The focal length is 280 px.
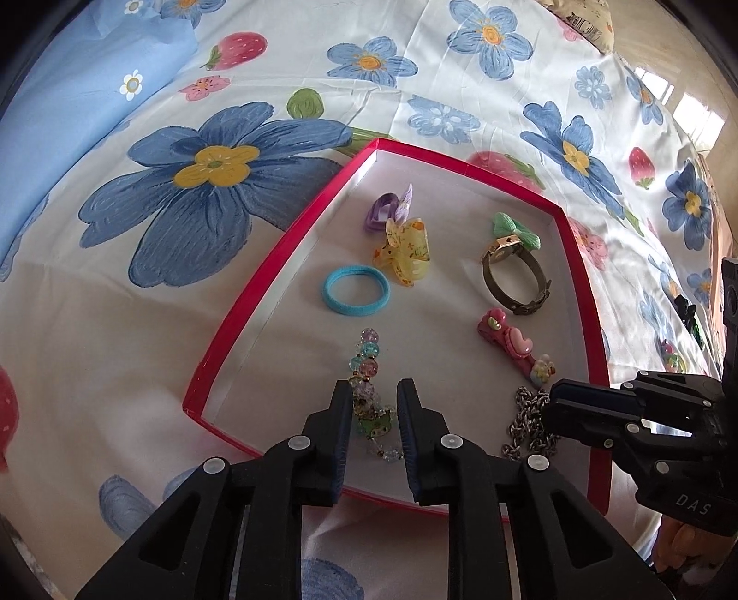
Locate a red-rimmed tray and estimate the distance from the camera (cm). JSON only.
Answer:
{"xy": [258, 294], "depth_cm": 13.9}

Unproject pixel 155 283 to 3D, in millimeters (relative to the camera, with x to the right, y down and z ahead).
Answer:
(-136, -21, 138)

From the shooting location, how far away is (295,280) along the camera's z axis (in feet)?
0.550

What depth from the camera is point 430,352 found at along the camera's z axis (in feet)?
0.515

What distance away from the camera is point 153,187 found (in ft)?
0.581

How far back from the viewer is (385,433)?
0.409 ft

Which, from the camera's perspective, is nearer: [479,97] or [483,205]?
[483,205]

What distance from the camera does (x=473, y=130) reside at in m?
0.336

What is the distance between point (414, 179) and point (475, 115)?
25.3 centimetres

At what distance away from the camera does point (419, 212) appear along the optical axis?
0.738 feet

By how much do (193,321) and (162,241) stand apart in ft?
0.261

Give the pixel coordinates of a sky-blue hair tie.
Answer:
(356, 291)

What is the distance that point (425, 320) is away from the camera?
0.168m

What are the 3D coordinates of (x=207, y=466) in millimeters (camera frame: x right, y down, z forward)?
(-48, 43, 63)

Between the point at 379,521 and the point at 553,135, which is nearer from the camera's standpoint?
the point at 379,521

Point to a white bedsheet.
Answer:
(414,69)

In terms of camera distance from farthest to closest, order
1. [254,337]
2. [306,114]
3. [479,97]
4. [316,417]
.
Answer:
[479,97], [306,114], [254,337], [316,417]

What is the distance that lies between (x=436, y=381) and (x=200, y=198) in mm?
218

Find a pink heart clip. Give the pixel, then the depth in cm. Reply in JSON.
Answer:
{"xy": [512, 340], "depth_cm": 15.4}

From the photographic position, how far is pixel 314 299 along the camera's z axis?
6.45 inches

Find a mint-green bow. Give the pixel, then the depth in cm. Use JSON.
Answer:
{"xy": [514, 231], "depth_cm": 20.8}

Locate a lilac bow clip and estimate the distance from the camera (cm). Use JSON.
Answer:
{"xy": [390, 213], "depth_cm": 19.1}

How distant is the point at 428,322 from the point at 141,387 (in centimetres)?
16.6
